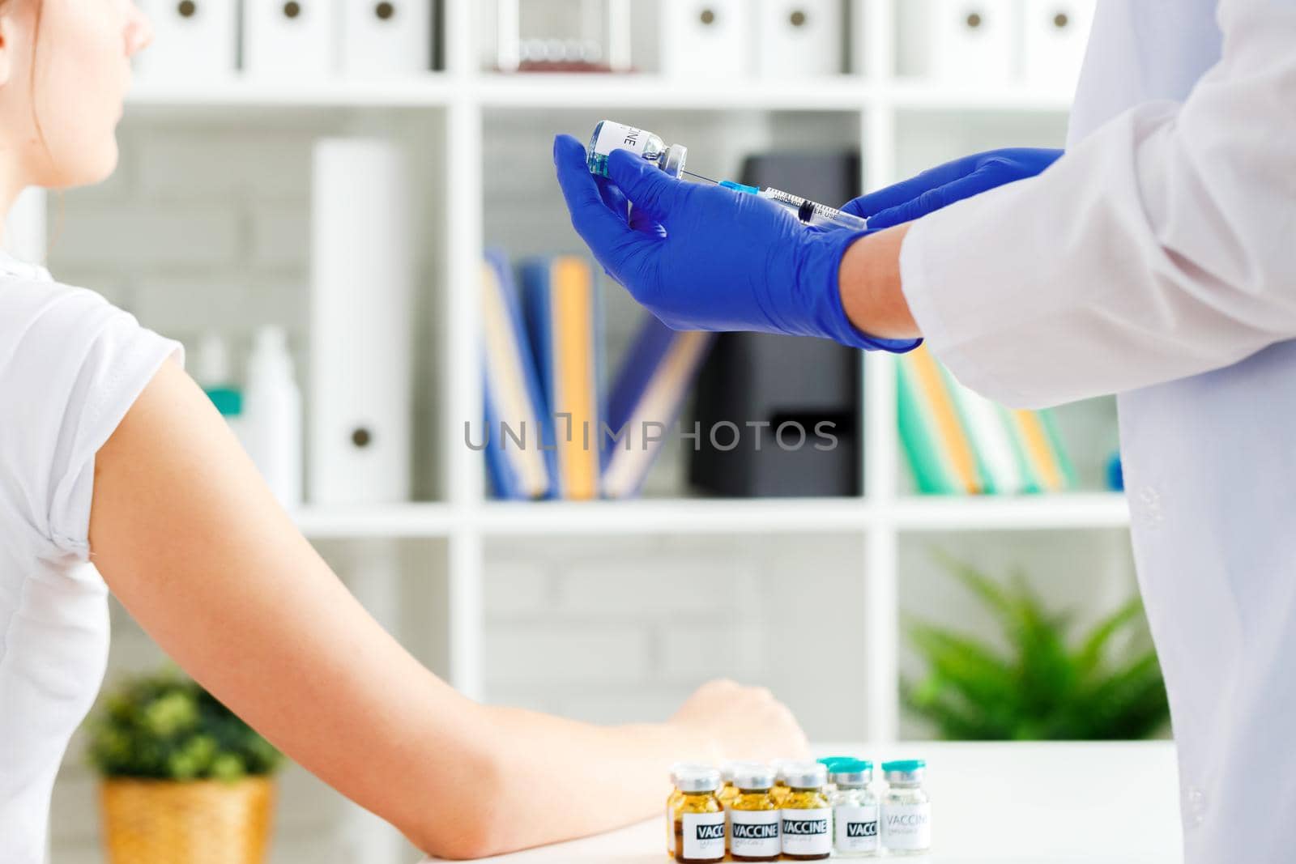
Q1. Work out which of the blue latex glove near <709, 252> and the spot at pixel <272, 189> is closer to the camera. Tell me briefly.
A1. Closer: the blue latex glove near <709, 252>

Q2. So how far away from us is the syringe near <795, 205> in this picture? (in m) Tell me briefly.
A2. 1.17m from the camera.

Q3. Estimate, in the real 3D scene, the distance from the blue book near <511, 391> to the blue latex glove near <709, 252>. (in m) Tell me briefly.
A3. Looks like 0.58m.

